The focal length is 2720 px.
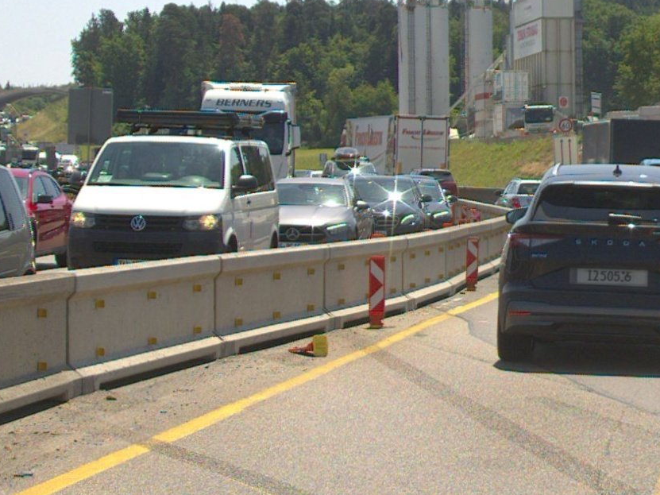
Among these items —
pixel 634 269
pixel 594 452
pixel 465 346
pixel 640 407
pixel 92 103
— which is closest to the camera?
pixel 594 452

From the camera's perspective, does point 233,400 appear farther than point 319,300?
No

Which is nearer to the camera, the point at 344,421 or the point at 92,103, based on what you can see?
the point at 344,421

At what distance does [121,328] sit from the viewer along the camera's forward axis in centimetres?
1848

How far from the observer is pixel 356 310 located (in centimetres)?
2569

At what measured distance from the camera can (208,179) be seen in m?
31.9

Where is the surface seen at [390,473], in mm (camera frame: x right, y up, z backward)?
(301, -1111, -13495)

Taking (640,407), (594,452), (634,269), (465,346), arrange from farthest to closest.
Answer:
(465,346) → (634,269) → (640,407) → (594,452)

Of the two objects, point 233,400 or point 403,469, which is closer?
point 403,469

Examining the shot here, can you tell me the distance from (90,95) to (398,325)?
172 ft

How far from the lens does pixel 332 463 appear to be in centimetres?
1385

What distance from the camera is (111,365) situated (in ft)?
59.9

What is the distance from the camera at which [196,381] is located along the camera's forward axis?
19.0 metres

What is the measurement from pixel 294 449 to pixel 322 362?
630cm

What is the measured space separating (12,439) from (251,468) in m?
1.86

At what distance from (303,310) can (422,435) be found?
7974 mm

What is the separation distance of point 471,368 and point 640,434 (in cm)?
512

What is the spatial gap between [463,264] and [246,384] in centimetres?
1665

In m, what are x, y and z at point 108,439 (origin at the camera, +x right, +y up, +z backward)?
(-1.22, -1.05, -15.09)

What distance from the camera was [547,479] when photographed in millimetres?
13359

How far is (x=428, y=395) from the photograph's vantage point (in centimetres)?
1830

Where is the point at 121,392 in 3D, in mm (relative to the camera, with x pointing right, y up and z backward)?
(-1374, -950, -18038)

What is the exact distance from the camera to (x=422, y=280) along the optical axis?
29.4 metres
